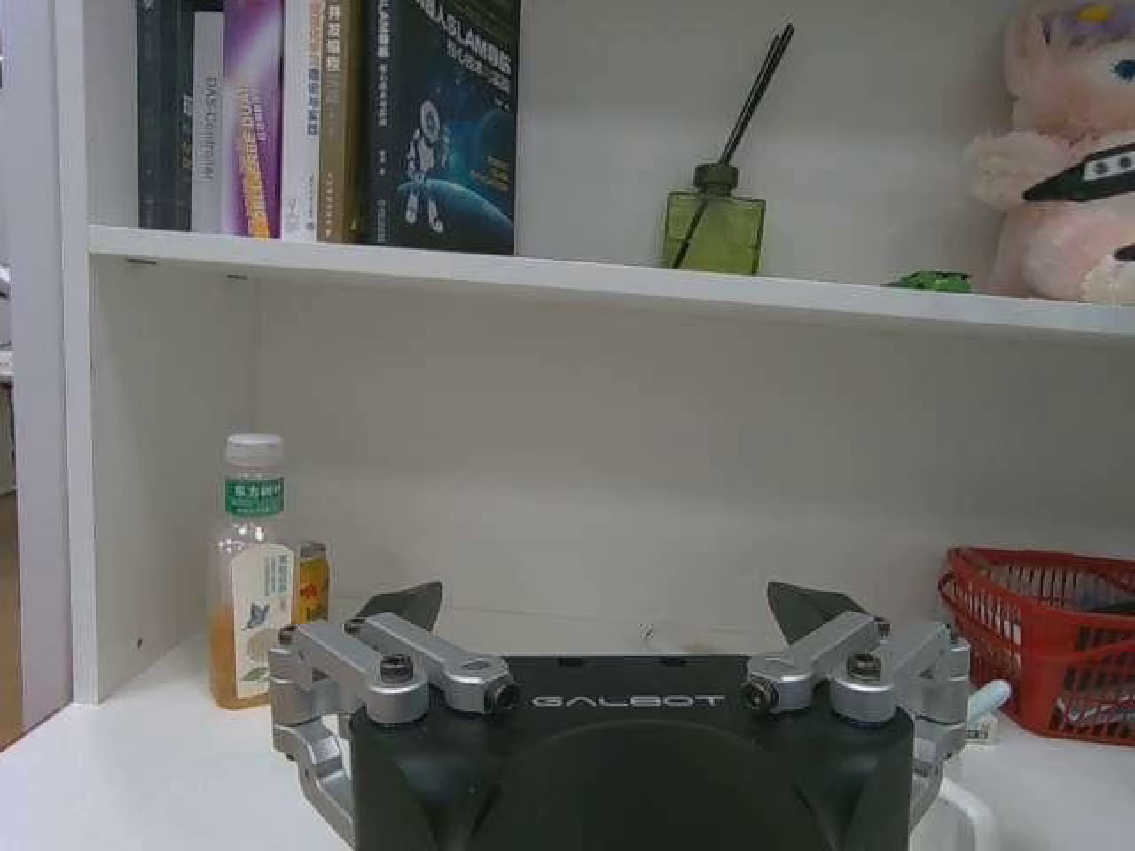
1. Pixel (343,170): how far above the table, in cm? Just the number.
39.8
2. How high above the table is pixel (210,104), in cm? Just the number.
44.5
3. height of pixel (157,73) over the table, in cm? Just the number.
45.9
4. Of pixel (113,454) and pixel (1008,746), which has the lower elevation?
pixel (1008,746)
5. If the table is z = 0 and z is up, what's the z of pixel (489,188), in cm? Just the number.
41.8
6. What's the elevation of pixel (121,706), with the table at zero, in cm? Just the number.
0.0
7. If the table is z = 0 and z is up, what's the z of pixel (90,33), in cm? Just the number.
46.4
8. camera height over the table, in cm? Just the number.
29.9
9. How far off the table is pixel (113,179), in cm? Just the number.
37.7
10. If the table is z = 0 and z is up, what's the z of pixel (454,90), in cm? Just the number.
48.4
